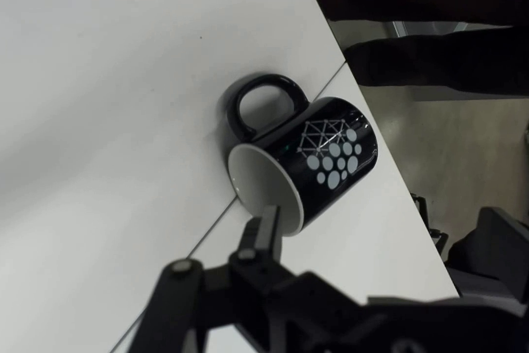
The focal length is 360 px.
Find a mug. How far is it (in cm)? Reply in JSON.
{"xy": [299, 163], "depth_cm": 24.2}
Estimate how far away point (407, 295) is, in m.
0.54
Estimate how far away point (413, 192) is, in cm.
213.6
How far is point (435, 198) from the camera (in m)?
2.35
